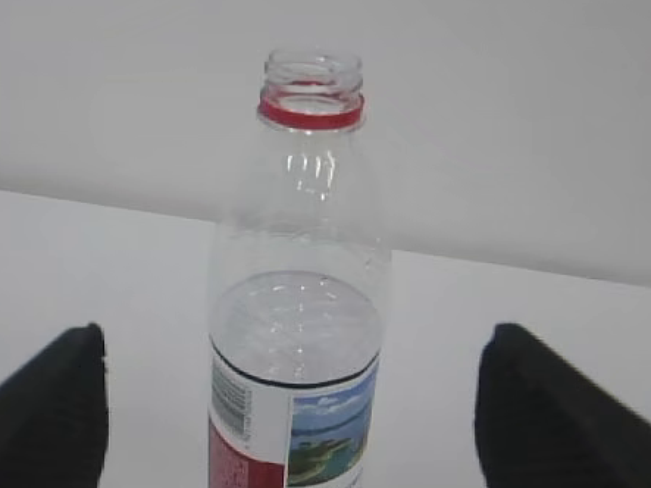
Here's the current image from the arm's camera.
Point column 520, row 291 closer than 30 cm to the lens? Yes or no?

No

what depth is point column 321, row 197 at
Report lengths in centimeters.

About 21.7 cm

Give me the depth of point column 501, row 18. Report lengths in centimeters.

About 45.1 cm

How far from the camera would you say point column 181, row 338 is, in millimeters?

About 436 mm

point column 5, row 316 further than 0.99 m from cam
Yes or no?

No

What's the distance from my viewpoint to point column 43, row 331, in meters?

About 0.431 m

